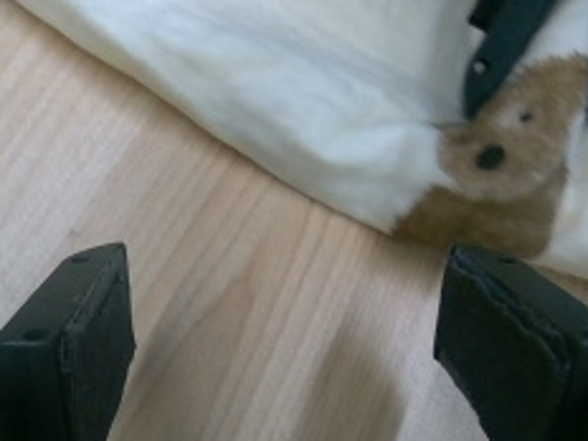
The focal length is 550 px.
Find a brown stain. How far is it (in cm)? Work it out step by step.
Position in the image: (505, 148)
Opposite edges: (441, 133), (564, 167)
Apparent size = √((564 - 441)² + (167 - 133)²) = 128 px
Physical size ≈ 2.4 cm
Depth = focal length × physical size / apparent size = 550 × 2.4 / 128 = 10.3 cm
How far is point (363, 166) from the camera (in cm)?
11.9
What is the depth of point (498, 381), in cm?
8.1
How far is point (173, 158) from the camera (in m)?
0.131
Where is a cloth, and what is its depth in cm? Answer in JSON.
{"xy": [315, 72], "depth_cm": 12.5}
